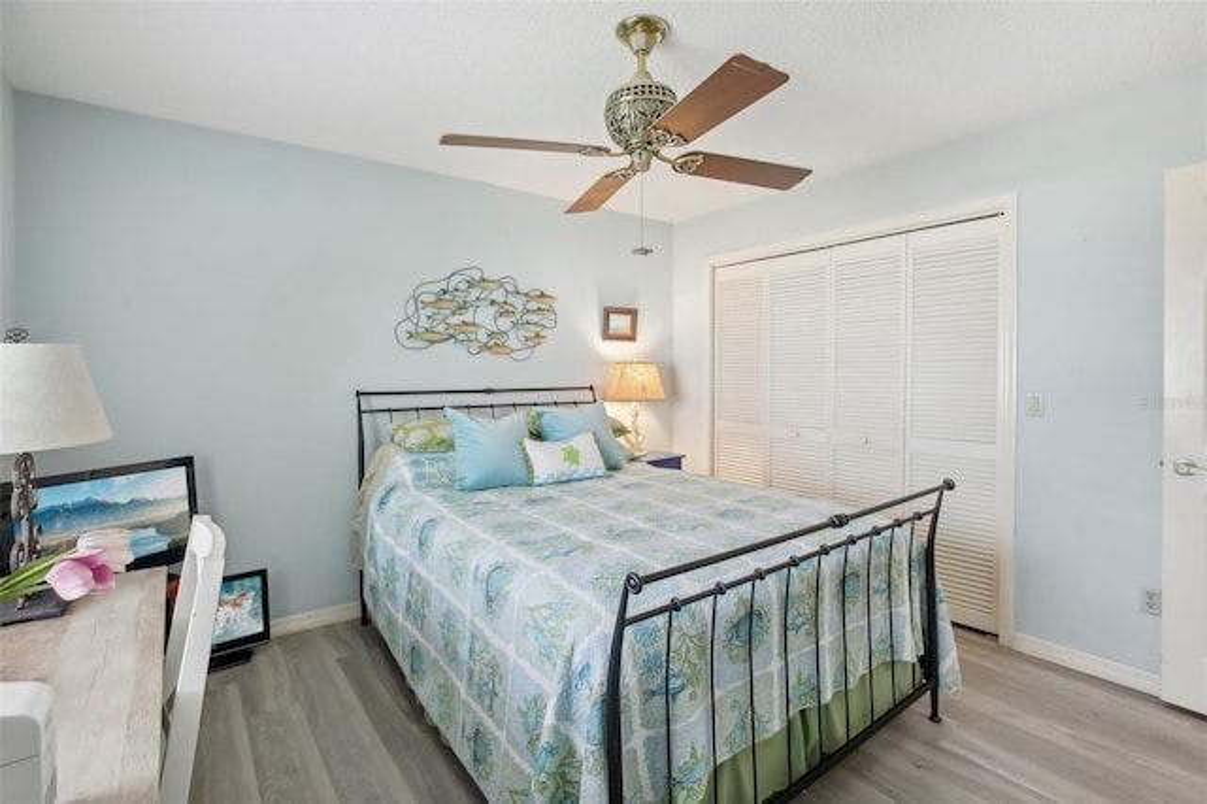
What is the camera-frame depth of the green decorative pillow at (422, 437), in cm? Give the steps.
Edges: (390, 435), (453, 435)
Physical size across the view ≈ 32.6 cm
Size in pixels = 453 - 390 = 63 px
Focal length ≈ 590 px
Distance from the camera = focal length × physical size / size in pixels = 590 × 32.6 / 63 = 305.3 cm
